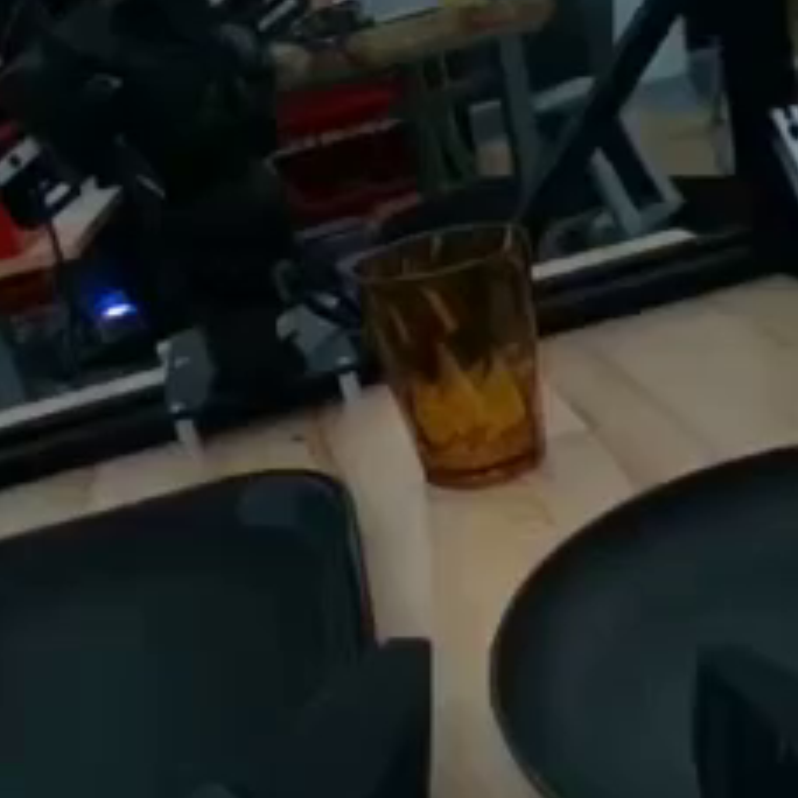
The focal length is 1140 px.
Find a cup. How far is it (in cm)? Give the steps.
Position in the image: (446, 281)
Edge pixels: (436, 233), (478, 485)
Size in the image = sqrt((478 - 436)**2 + (485 - 233)**2) = 255 px
Real size ~ 12.2 cm
Depth = focal length * real size / size in the image = 1140 * 12.2 / 255 = 54.5 cm
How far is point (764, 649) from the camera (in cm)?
39.6
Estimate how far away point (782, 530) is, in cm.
45.1
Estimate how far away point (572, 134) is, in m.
0.720
